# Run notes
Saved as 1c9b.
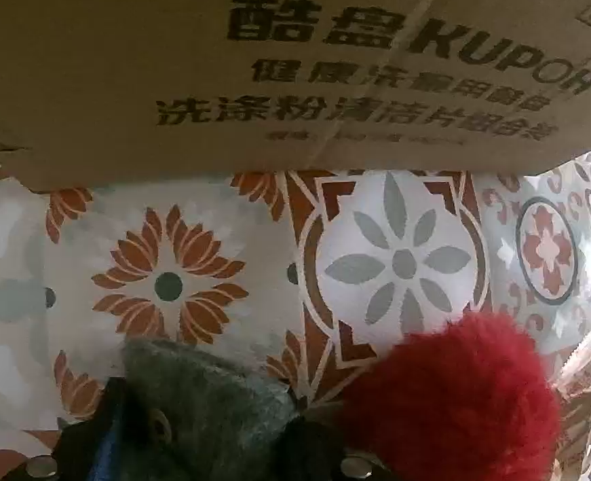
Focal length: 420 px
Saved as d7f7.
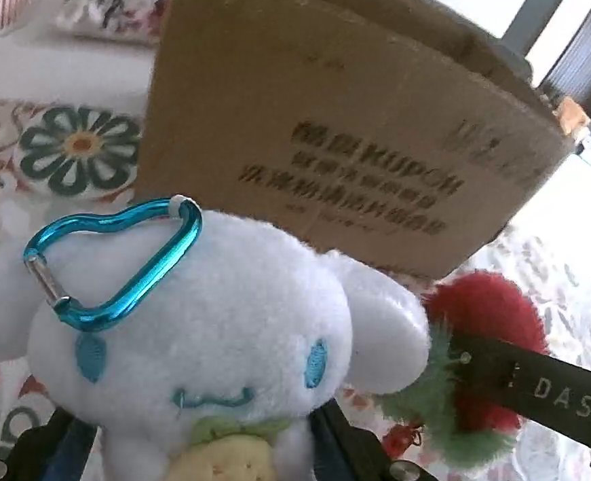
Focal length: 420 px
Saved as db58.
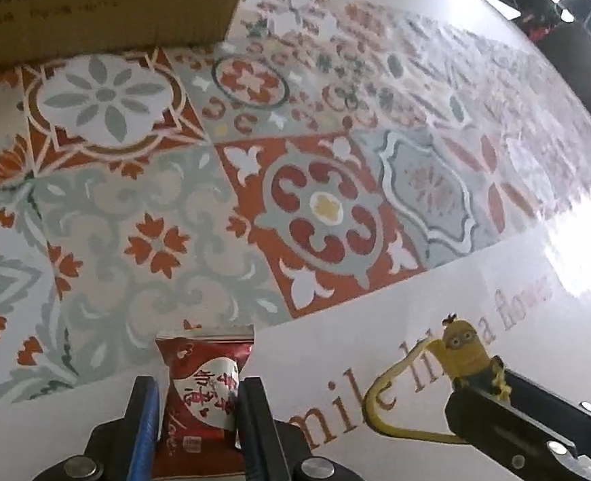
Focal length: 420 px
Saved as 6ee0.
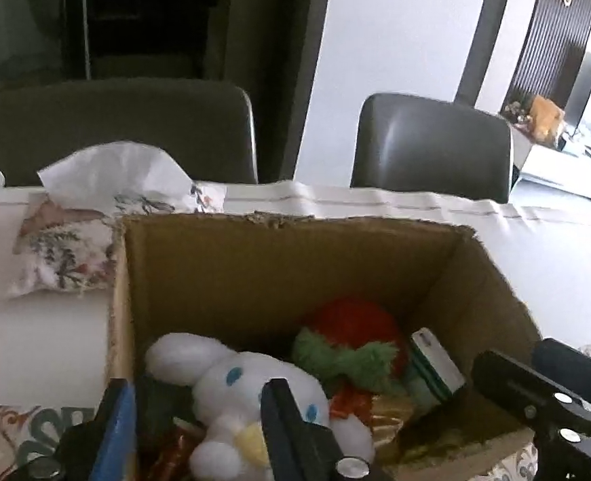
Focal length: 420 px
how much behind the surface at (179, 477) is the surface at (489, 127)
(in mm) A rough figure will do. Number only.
523

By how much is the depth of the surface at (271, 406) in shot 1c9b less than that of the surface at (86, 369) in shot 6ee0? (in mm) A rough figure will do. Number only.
201

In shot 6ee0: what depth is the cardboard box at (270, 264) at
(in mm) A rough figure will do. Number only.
260

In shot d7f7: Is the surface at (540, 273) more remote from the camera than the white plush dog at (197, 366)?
Yes.

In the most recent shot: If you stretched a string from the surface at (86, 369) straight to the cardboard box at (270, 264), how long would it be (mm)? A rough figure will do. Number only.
177

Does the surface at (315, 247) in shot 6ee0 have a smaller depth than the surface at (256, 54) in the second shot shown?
No.

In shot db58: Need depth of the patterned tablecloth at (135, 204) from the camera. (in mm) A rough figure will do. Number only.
181

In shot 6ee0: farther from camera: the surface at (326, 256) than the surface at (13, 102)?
No.

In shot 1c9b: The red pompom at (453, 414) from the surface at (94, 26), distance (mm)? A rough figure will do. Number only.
121

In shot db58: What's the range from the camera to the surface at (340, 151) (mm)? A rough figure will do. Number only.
253

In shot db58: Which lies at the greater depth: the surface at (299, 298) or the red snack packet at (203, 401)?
surface at (299, 298)

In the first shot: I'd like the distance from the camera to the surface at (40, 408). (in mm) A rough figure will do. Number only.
123

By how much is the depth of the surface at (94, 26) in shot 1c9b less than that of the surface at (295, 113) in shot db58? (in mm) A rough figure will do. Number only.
195

